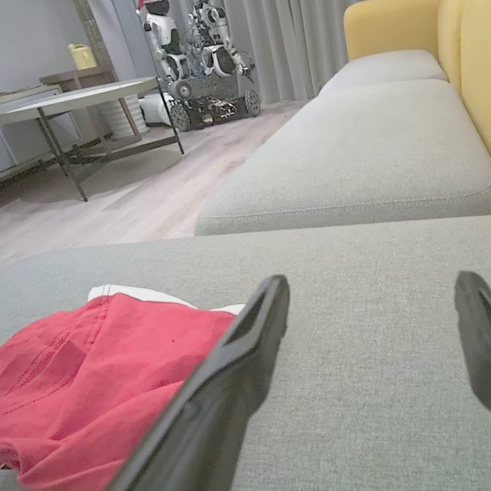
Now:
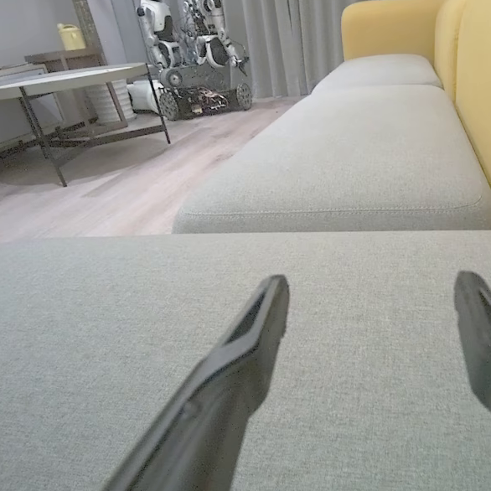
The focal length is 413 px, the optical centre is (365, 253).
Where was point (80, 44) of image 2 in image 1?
[92, 63]
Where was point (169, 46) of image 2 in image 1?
[177, 59]
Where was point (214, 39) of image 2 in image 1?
[220, 49]
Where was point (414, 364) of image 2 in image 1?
[432, 338]
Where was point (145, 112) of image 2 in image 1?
[157, 125]
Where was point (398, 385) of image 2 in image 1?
[418, 358]
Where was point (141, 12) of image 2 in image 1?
[147, 28]
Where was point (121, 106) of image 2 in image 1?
[134, 121]
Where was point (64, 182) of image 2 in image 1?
[84, 197]
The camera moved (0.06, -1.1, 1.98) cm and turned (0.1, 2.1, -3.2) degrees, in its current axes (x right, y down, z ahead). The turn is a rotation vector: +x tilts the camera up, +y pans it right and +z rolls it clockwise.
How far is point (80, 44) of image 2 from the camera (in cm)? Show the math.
In image 1: (92, 63)
Lens distortion: too large to triangulate
Estimated depth ≈ 271.6 cm
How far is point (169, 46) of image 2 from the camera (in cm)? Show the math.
In image 1: (177, 59)
Lens distortion: small
With the camera's turn undone = (177, 59) rotated by (-0.1, -2.1, 3.2) degrees = (170, 46)
Shift in x = 170 − 169 = 1 px, too small to triangulate
Estimated depth ≈ 330.6 cm
